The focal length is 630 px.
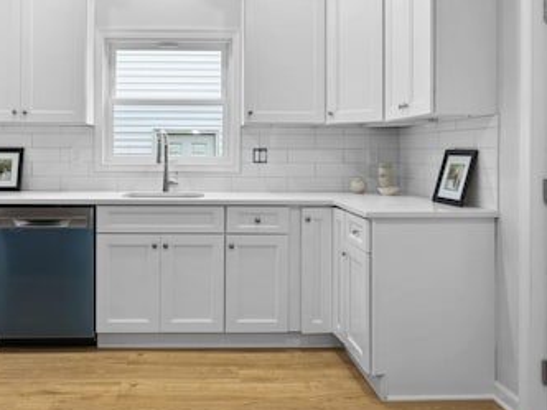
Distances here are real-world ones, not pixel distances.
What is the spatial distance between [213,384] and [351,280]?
886 millimetres

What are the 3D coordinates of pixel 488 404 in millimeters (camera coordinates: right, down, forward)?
(975, 905, 3074)

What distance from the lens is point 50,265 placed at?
361 centimetres

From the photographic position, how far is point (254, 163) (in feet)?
14.5

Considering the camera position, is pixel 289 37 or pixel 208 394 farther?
pixel 289 37

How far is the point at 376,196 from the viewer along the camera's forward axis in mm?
4040

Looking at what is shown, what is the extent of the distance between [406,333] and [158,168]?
2071 millimetres

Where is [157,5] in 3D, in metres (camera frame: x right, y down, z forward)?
(-0.81, -1.39, 4.23)

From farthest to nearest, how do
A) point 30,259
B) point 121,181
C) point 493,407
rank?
point 121,181
point 30,259
point 493,407

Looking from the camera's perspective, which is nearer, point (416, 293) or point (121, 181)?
point (416, 293)

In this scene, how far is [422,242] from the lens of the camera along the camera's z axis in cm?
305

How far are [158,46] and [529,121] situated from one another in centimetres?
255

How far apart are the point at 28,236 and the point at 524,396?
2662mm

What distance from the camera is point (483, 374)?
312 cm

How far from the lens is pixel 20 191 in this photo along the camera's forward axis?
409cm

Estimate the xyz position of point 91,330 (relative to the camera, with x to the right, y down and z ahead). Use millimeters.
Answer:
(-1071, 731, 3679)

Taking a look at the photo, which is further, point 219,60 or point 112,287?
point 219,60

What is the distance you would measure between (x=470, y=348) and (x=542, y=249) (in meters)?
0.62

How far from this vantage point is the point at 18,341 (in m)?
3.73

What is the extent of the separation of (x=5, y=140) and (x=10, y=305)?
1203 millimetres

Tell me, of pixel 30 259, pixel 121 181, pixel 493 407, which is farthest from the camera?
pixel 121 181

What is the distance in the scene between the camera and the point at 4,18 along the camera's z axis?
3.76m

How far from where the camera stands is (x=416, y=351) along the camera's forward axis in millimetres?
3073
